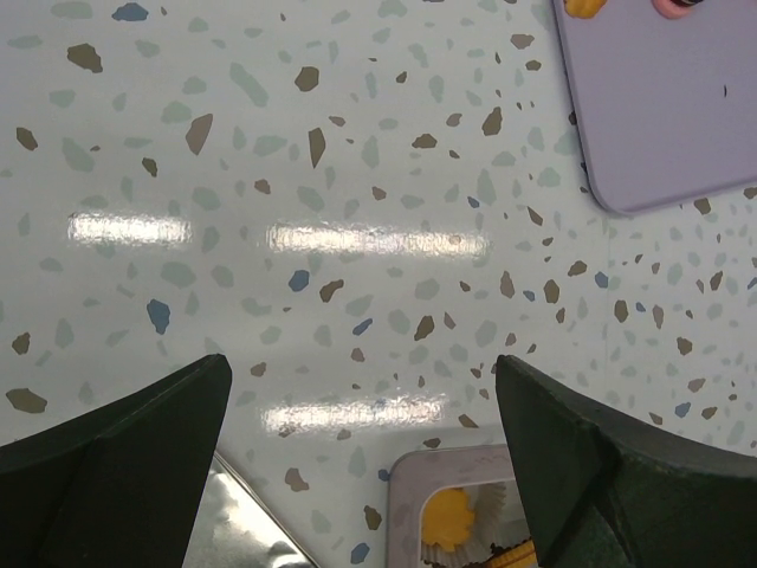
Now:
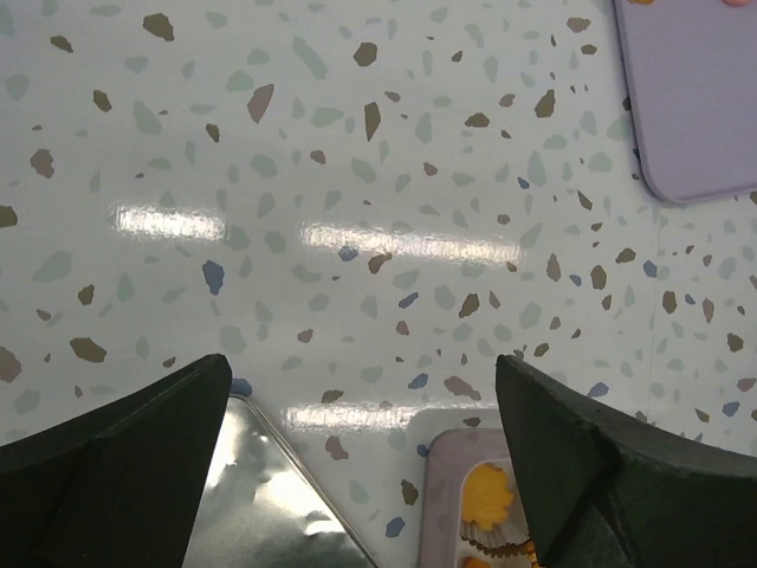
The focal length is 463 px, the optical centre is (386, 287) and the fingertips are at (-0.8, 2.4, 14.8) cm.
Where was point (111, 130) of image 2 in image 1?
[39, 169]
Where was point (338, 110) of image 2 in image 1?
[282, 138]
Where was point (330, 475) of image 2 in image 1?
[291, 507]
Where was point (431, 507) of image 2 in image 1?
[394, 530]
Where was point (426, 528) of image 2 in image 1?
[391, 551]
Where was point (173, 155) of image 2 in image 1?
[108, 192]
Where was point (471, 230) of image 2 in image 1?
[423, 252]
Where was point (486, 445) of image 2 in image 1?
[447, 466]
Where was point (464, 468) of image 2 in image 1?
[424, 493]
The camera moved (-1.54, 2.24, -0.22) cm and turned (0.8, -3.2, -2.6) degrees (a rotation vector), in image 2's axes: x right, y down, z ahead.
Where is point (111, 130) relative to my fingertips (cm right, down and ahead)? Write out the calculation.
Same point in image 1: (39, 169)
Lens distortion: small
With the camera's turn undone = (39, 169) rotated by (-0.8, 3.2, 2.6) degrees = (84, 166)
Parallax in y = 166 - 130 = 36 px
Pixels from centre = 166 - 287 = -121 px
Depth = (focal length × move down - pixels from centre × move ahead) / parallax = (463 × 2.24 - (-121) × (-0.22)) / 36 = (1037.12 - 26.62) / 36 = 1010.5 / 36 = 28.1 cm
Right of the camera ≈ -16.9 cm
Down from the camera ≈ -9.7 cm
From the fingertips = (right, down, depth) - fingertips = (-16.9, -9.7, 28.1) - (-0.8, 2.4, 14.8) = (-16.1, -12.1, 13.3) cm
Would closing now pinch that exact spot? no
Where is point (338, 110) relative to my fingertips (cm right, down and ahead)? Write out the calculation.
Same point in image 1: (282, 138)
Lens distortion: small
With the camera's turn undone = (282, 138) rotated by (-0.8, 3.2, 2.6) degrees = (316, 143)
Parallax in y = 143 - 110 = 33 px
Pixels from centre = 143 - 287 = -144 px
Depth = (focal length × move down - pixels from centre × move ahead) / parallax = (463 × 2.24 - (-144) × (-0.22)) / 33 = (1037.12 - 31.68) / 33 = 1005.44 / 33 = 30.5 cm
Right of the camera = (x - centre x) × depth / focal length = (338 - 386) × 30.5 / 463 = -3.2 cm
Down from the camera = (y - centre y) × depth / focal length = (110 - 287) × 30.5 / 463 = -11.7 cm
From the fingertips = (right, down, depth) - fingertips = (-3.2, -11.7, 30.5) - (-0.8, 2.4, 14.8) = (-2.4, -14.1, 15.7) cm
Would closing now pinch that exact spot? no
